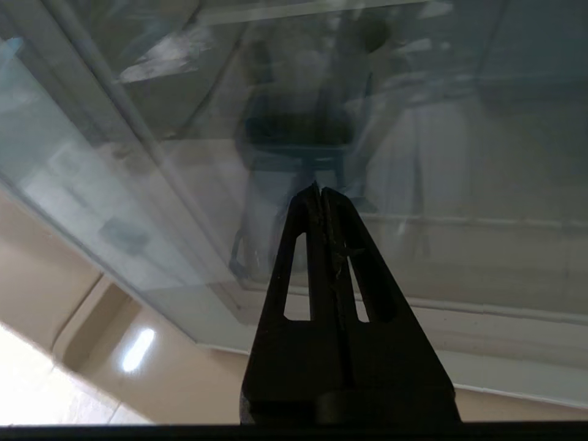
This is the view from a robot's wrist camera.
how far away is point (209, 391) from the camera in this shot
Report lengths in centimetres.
29.8 centimetres.
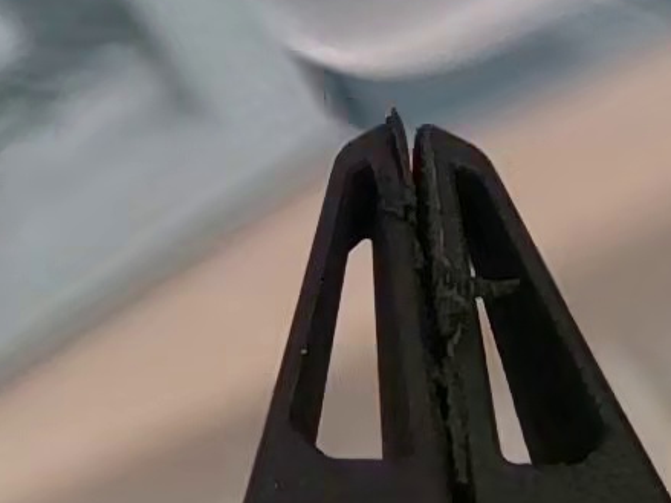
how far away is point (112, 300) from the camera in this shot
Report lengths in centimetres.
61.8 centimetres.
